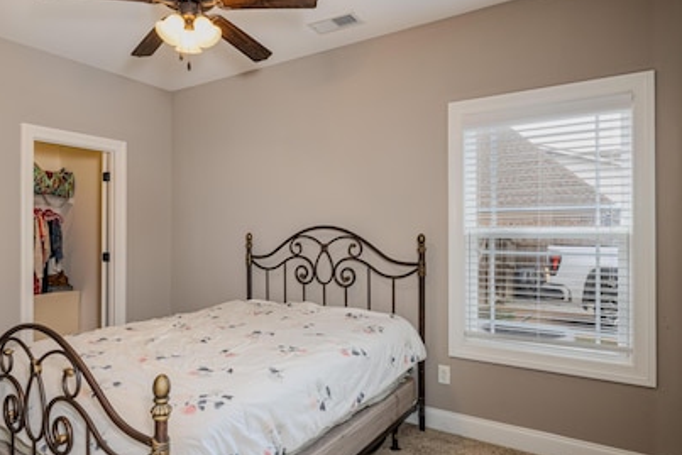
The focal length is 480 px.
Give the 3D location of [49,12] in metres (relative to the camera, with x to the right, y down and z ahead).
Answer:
(-1.86, -1.37, 2.90)

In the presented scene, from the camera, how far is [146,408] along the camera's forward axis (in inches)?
62.5

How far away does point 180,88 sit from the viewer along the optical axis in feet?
14.8

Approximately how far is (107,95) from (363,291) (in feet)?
8.86

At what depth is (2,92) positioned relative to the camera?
10.5 ft

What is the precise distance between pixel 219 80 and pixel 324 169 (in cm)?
144

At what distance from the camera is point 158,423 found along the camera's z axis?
1.35 meters

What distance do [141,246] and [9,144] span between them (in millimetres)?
1385

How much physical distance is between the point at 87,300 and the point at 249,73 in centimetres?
290

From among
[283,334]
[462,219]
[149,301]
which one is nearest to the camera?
[283,334]

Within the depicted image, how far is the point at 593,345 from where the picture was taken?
111 inches

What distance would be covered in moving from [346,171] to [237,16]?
4.26 feet

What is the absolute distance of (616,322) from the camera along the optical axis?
2764mm

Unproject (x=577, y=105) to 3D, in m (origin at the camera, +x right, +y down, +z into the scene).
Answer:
(1.30, -0.68, 2.86)

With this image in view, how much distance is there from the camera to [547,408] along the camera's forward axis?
115 inches

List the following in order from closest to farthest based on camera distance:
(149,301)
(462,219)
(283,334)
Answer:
(283,334), (462,219), (149,301)

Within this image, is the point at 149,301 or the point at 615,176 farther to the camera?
the point at 149,301

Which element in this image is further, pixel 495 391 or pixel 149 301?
pixel 149 301

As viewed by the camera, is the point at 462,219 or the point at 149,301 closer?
the point at 462,219

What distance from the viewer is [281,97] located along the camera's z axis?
12.9ft

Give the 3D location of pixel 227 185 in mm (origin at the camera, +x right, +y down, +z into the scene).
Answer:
(-1029, -378, 4223)

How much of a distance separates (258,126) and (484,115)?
6.09 feet

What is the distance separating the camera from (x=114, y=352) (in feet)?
7.15
